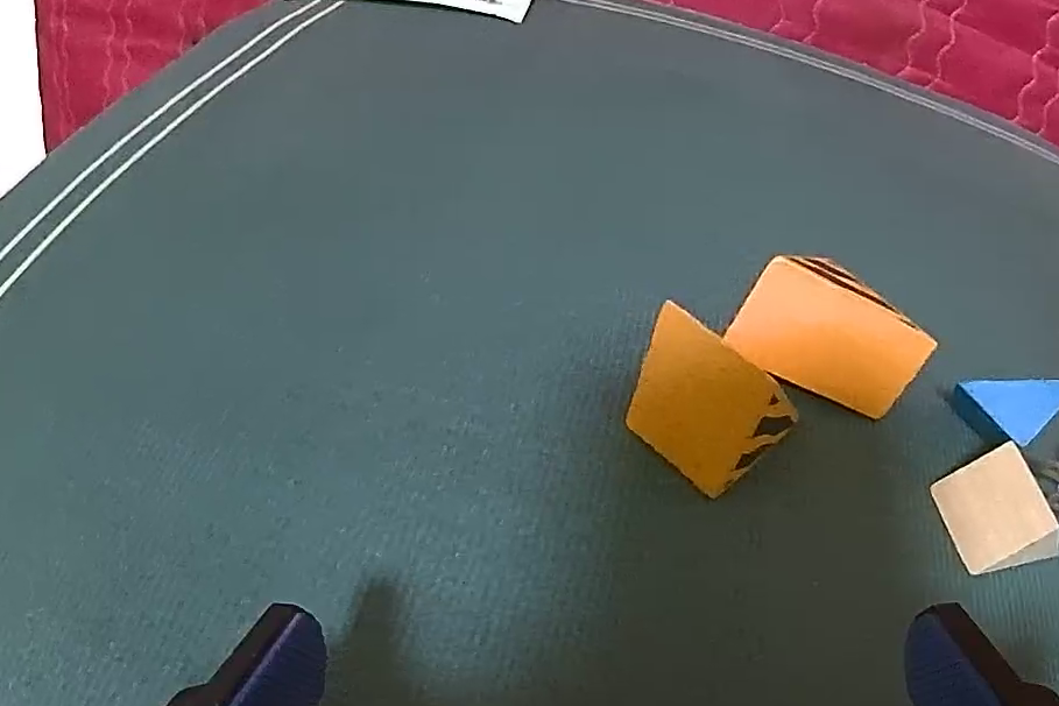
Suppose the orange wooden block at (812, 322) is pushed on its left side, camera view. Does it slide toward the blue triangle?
yes

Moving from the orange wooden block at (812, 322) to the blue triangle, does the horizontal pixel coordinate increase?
yes

